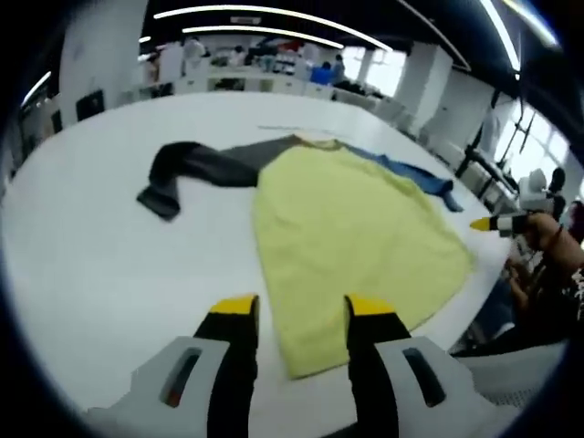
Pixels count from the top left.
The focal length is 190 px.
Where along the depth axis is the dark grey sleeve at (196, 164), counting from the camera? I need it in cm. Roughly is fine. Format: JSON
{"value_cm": 26}
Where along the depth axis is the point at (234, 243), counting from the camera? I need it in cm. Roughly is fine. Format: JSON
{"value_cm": 20}
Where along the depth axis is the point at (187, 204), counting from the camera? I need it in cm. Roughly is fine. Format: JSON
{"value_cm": 22}
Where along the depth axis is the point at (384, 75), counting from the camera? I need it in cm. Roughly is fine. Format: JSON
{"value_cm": 391}
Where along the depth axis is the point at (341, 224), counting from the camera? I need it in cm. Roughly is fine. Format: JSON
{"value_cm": 25}
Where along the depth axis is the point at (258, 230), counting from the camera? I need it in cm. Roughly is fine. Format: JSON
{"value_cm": 22}
